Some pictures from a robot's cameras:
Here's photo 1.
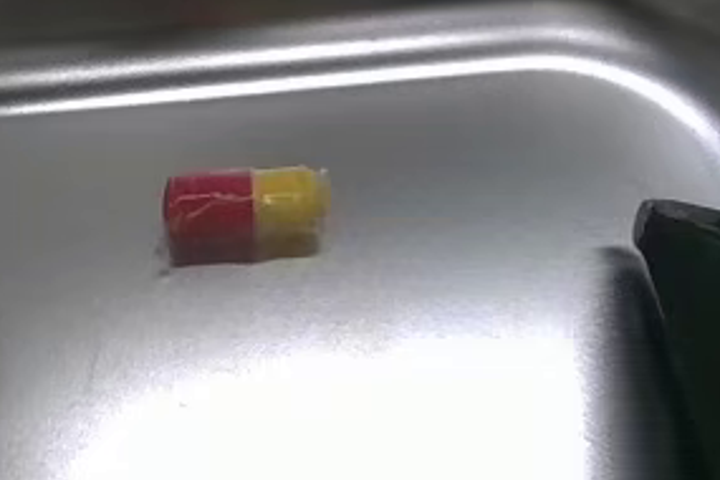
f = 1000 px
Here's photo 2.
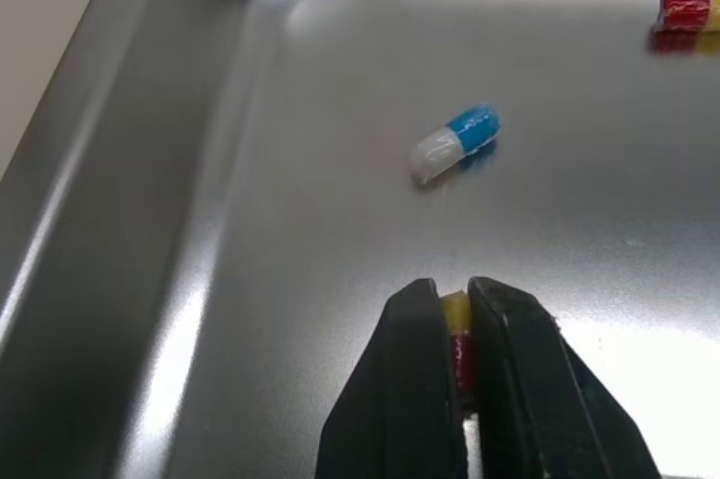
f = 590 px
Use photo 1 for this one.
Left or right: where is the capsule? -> left
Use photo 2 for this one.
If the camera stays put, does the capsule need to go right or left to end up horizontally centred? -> left
